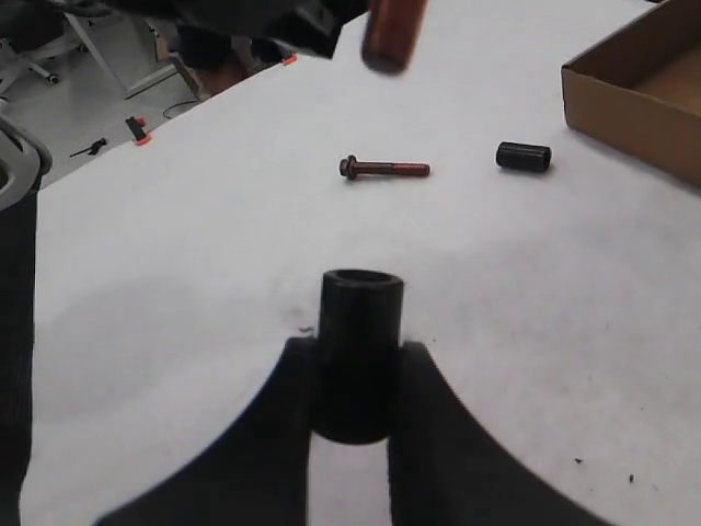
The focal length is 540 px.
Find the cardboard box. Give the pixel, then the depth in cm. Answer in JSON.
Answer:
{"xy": [641, 81], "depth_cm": 39.0}

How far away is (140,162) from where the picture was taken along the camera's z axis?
57.0cm

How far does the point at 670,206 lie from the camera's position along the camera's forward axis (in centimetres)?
30.9

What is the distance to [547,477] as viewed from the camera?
0.780ft

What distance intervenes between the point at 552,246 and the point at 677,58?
0.634ft

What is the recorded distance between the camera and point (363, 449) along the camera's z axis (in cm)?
27.7

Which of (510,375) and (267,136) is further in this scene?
(267,136)

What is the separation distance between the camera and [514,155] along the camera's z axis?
1.202 feet

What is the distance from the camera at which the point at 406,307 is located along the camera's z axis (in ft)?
1.06

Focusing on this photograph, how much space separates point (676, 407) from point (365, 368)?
198 millimetres

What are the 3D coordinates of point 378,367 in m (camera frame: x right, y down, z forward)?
(0.004, 0.026, 0.108)

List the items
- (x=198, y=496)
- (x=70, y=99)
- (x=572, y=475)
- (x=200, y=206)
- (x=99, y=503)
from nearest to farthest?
(x=198, y=496)
(x=572, y=475)
(x=99, y=503)
(x=200, y=206)
(x=70, y=99)

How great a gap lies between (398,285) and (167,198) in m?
0.44

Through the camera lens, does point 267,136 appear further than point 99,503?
Yes

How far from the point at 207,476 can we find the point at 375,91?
0.47m

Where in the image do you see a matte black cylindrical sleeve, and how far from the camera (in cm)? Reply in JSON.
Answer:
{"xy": [362, 330], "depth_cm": 10.7}

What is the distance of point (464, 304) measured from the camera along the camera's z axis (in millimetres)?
312

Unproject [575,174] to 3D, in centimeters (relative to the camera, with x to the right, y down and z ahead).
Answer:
(14.3, -4.2, 35.1)

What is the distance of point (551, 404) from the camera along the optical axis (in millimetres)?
258
